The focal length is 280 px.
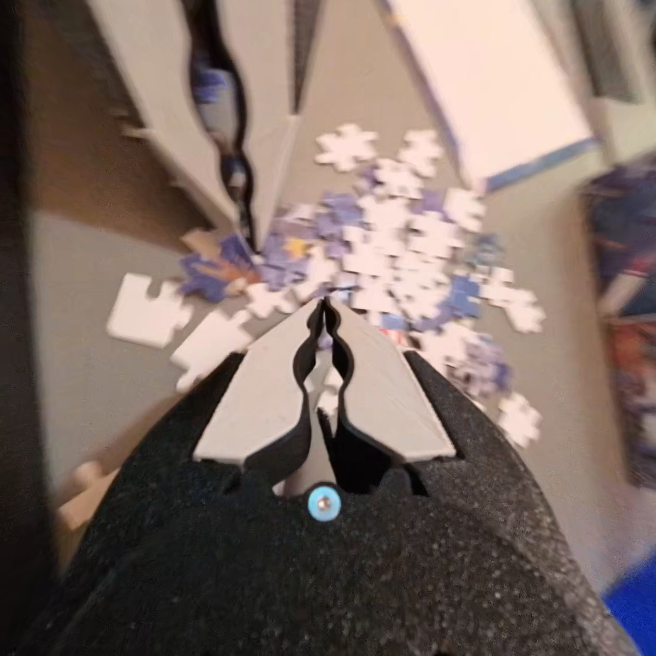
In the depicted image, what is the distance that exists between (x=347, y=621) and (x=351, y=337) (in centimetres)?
7.4

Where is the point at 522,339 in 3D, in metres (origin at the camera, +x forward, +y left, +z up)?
(0.226, -0.160, -0.009)

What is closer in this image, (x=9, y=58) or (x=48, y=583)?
(x=48, y=583)

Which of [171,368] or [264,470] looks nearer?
[264,470]

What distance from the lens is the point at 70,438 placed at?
0.122m

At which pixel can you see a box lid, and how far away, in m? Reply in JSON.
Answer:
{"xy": [497, 81], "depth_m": 0.262}

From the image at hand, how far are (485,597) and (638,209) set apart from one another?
14.24 inches

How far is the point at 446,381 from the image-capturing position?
8.4 cm

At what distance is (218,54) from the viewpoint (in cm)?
10.2

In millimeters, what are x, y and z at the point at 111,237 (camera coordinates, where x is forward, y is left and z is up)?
(139, 109, 46)

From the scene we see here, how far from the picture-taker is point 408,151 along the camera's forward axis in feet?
0.699

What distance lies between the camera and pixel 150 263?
143 millimetres

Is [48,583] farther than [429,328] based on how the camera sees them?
No

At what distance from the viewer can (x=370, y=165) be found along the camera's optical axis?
200 millimetres

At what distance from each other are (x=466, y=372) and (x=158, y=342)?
0.654 ft

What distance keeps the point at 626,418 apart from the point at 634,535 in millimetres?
98

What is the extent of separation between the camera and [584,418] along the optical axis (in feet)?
0.781

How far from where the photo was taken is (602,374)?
25.4 centimetres
